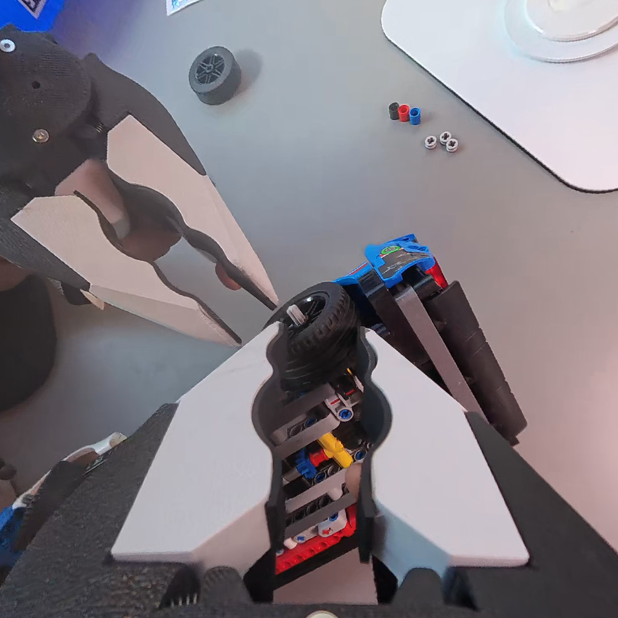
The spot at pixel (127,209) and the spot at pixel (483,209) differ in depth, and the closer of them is the spot at pixel (127,209).
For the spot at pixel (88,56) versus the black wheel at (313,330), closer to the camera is the black wheel at (313,330).
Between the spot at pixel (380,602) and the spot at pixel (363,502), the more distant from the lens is the spot at pixel (380,602).
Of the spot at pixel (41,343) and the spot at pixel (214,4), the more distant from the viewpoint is the spot at pixel (214,4).
